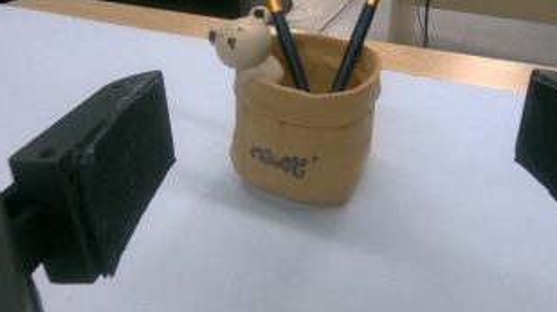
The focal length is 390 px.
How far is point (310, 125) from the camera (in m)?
0.190
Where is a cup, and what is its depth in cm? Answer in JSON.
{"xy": [300, 150], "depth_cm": 20.0}
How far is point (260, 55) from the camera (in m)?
0.188
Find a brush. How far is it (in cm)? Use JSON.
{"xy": [300, 78], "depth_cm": 21.9}
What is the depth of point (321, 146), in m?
0.197
